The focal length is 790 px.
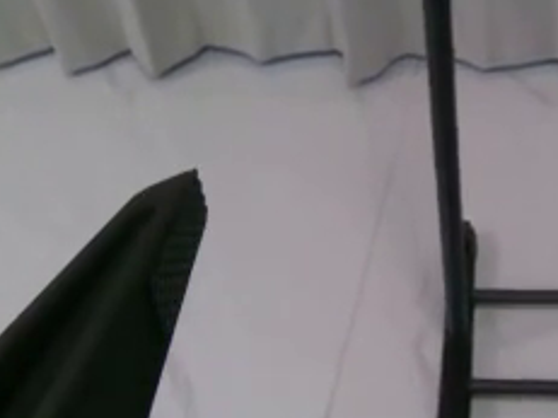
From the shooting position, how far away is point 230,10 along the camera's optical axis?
4.897ft

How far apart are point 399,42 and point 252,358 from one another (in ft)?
2.227

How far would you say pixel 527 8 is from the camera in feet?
4.282

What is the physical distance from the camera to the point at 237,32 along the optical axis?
1517mm

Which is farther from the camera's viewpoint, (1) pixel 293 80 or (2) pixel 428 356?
(1) pixel 293 80

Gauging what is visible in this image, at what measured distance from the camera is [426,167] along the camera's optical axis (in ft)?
3.995

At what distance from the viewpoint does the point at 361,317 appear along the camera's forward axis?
1.041 meters

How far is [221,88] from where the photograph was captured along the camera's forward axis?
1.499 metres

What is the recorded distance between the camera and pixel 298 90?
1.454 m

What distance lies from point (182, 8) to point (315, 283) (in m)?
0.664

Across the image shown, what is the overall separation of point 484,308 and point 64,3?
0.960 metres

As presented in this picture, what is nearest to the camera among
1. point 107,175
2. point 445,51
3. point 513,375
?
point 445,51

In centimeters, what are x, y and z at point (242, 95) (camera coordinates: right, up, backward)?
(-5.5, 20.8, -147.5)

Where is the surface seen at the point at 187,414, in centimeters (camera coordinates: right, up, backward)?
(-10.3, -24.9, -98.4)

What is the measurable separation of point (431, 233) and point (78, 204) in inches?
22.06

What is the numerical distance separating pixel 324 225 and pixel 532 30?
1.737 feet

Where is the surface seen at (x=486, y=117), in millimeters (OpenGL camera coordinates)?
(362, 159, -1312)

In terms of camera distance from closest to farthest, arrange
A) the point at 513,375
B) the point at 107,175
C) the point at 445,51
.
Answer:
1. the point at 445,51
2. the point at 513,375
3. the point at 107,175

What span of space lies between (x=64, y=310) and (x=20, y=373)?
1.7 cm

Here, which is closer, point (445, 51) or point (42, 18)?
point (445, 51)

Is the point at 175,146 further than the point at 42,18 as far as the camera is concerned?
No

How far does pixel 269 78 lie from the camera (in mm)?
1499

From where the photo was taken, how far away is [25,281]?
1201mm
